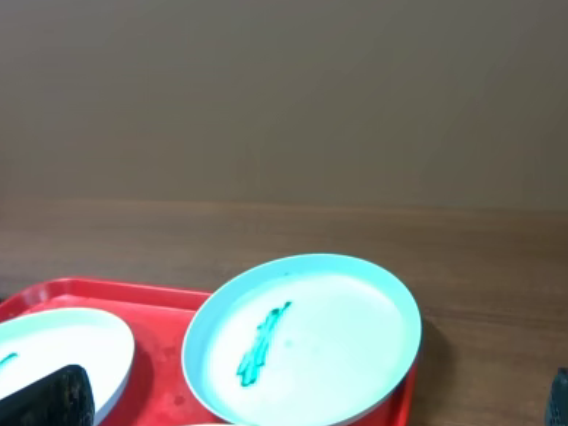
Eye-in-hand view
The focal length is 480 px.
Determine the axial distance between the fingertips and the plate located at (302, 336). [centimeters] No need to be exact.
24 cm
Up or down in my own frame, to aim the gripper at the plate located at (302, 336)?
down
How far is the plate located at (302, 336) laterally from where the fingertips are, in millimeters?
left 15 mm
